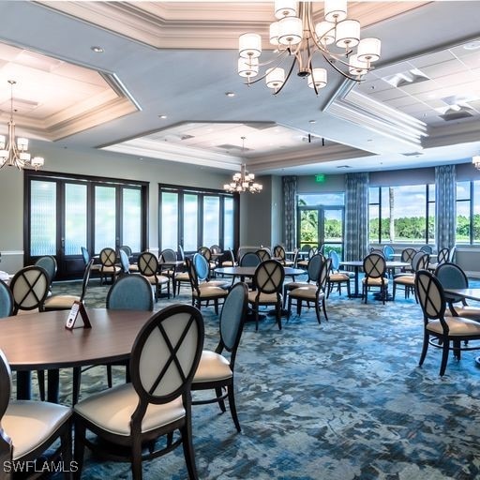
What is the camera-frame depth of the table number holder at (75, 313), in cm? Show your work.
Edge pixels: (75, 300), (75, 327)
True size across the line of sight: about 16.5 cm
Apparent size = 327 - 300 = 27 px
Focal length: about 400 px
Depth = focal length * true size / apparent size = 400 * 16.5 / 27 = 244.4 cm
